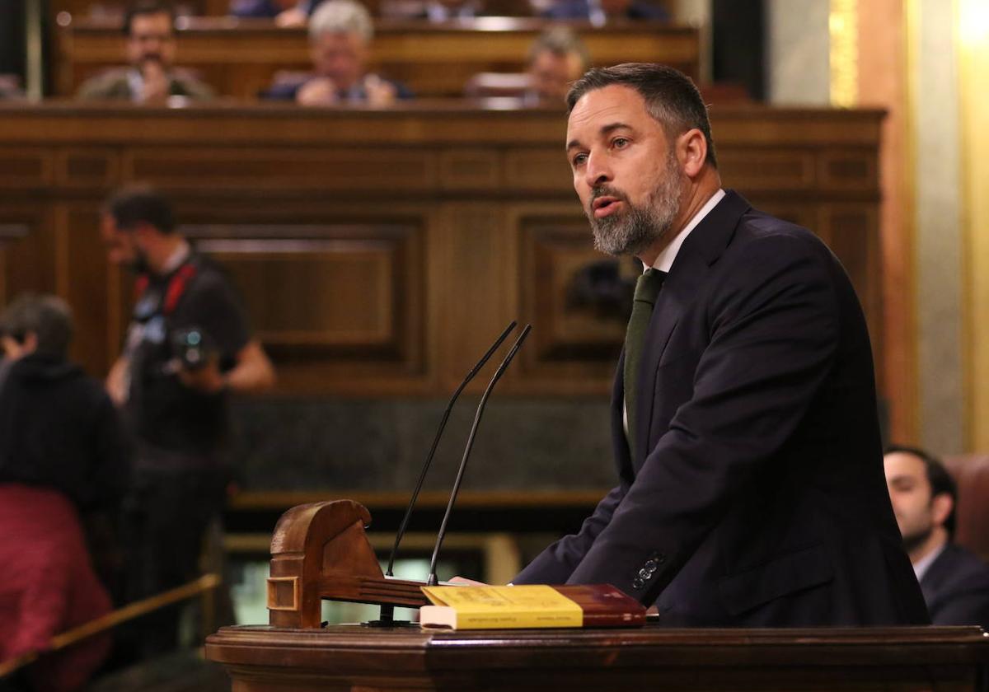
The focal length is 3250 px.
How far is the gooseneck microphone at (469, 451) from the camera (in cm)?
400.8
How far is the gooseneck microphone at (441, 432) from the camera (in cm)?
410.2
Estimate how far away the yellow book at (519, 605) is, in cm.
332.0
